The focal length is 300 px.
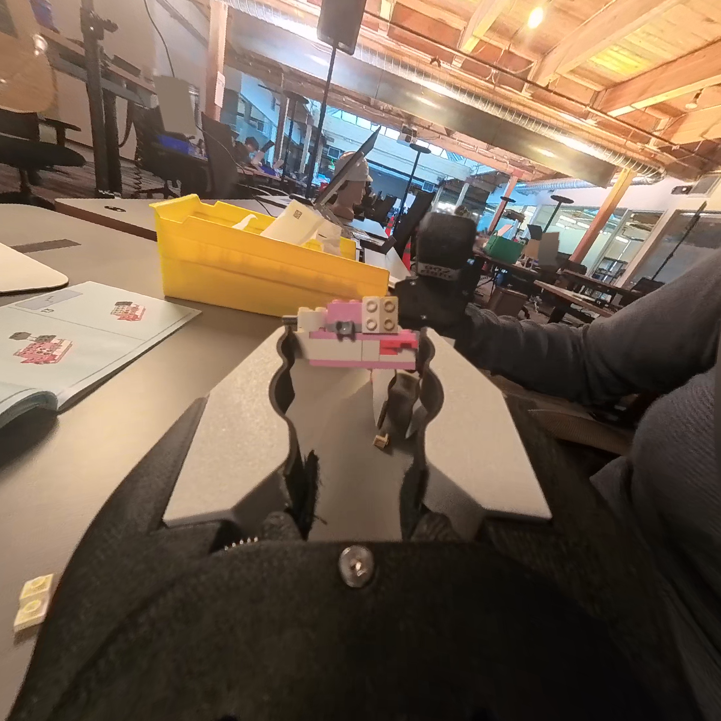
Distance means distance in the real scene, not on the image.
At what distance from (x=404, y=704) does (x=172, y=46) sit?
7.376 metres

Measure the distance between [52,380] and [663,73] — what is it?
6.354 meters

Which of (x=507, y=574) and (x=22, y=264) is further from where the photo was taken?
(x=22, y=264)

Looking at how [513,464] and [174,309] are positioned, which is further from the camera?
[174,309]

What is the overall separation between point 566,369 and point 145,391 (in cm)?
48.3

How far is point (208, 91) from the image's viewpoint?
484.0 centimetres

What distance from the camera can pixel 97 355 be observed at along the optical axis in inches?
9.65

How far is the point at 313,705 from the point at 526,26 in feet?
19.715

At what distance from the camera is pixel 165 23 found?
456.7 centimetres

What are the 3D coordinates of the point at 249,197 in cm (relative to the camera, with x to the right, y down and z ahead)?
(-81.0, -119.1, 220.8)

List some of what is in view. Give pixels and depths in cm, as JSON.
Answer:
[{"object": "open instruction booklet", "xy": [77, 336], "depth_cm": 25.8}, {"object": "grey table", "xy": [117, 430], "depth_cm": 19.3}, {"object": "yellow bin", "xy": [253, 269], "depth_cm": 37.4}]

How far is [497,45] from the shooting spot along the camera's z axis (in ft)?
13.830

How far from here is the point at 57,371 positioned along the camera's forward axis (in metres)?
0.216

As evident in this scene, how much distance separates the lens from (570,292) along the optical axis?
2.916 metres

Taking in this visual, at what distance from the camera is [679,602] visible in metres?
0.240

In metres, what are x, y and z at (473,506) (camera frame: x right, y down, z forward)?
(0.024, 0.031, 0.064)

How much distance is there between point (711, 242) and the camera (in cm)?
439.2

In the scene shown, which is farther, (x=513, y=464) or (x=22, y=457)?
(x=22, y=457)
